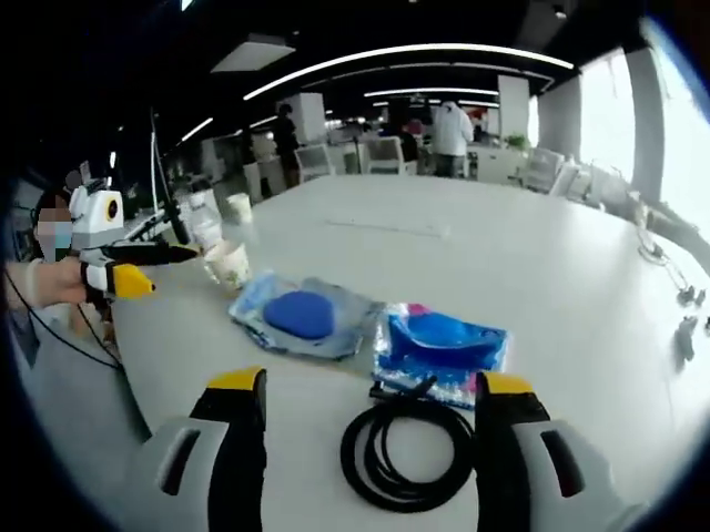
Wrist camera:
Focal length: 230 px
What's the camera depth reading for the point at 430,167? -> 9.0 feet
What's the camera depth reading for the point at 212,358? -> 0.8 feet
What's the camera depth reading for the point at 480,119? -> 13.5 feet
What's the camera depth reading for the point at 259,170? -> 13.6 feet
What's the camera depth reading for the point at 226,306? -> 1.1 feet
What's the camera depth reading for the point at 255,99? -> 12.7 feet
